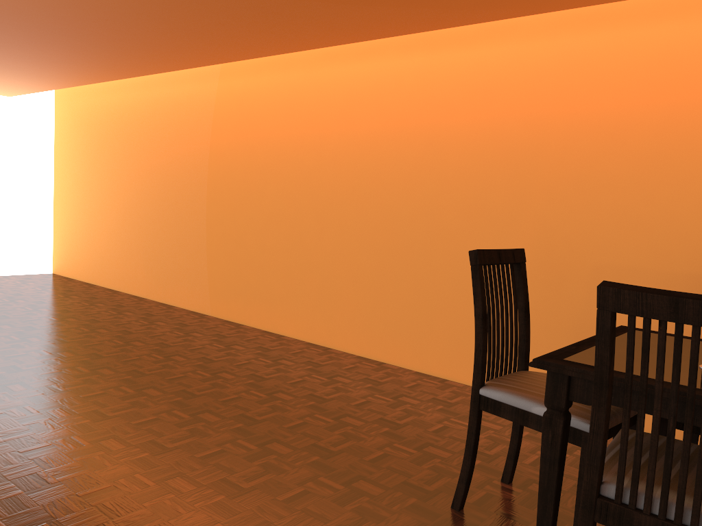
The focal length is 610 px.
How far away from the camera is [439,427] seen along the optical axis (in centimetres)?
255

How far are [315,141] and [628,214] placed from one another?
193cm

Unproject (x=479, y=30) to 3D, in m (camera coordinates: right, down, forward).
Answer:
(0.65, -1.18, 3.07)

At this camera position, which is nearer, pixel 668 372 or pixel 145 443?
pixel 668 372

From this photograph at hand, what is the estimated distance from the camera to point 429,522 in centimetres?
177

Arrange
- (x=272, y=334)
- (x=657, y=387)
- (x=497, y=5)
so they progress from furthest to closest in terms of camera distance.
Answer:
(x=272, y=334) > (x=497, y=5) > (x=657, y=387)

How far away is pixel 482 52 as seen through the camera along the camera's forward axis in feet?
10.1

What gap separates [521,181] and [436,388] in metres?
1.12

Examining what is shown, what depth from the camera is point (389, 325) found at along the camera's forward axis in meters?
3.51

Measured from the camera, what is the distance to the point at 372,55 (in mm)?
3511

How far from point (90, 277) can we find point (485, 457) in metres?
4.63

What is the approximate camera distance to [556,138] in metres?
2.84

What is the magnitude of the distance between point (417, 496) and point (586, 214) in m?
1.53

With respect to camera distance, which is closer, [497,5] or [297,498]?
[297,498]

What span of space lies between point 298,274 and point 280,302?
0.26m

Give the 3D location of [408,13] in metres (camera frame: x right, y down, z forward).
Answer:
(0.24, -1.04, 2.53)

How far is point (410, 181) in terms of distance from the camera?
3373 mm

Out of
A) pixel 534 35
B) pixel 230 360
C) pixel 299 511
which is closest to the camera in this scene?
pixel 299 511

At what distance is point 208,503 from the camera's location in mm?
1811

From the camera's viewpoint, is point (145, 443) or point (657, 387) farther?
point (145, 443)

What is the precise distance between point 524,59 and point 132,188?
3.57 metres

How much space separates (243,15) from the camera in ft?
8.87

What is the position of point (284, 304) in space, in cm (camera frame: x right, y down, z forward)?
(-44, 28, 406)
